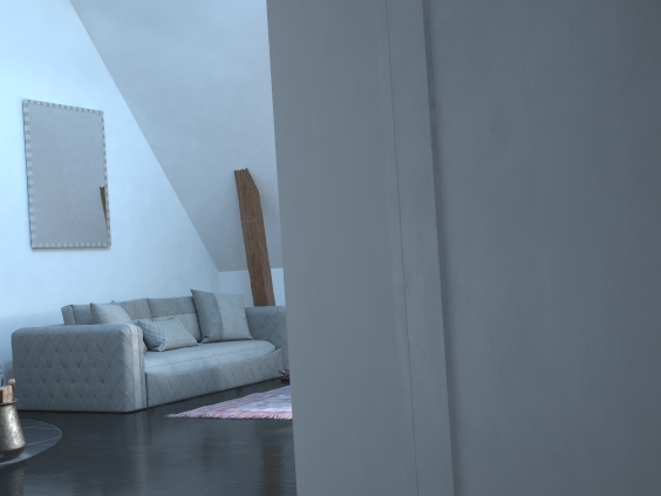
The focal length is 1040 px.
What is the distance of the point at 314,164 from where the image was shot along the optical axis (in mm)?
1940

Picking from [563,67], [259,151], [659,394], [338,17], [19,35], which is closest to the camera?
[659,394]

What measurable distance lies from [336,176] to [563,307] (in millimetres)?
785

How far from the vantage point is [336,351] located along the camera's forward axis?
1.87 meters

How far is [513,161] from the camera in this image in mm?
1176

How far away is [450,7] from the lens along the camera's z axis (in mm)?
1318

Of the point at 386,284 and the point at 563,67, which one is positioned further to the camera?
the point at 386,284

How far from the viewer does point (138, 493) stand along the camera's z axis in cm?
437

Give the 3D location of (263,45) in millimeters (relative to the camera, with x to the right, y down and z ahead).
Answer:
(-550, -1647, 8448)

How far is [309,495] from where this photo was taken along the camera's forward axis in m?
2.09

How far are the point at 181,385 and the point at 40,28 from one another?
3.18 meters

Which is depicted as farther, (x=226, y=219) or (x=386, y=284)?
(x=226, y=219)

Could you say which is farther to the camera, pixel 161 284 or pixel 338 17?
pixel 161 284

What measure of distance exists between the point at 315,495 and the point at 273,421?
4305mm

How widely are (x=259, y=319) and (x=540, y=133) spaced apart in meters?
8.06

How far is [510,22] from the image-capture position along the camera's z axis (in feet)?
3.83

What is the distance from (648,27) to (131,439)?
5.32 metres

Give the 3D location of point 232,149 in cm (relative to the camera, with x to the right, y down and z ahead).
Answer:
(-88, -89, 932)

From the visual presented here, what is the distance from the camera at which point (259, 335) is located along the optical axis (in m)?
9.09

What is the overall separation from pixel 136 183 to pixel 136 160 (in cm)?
22

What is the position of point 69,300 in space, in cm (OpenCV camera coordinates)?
(-216, 44, 849)

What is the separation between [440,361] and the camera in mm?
1392

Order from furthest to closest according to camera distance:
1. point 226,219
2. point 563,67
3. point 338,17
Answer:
point 226,219, point 338,17, point 563,67
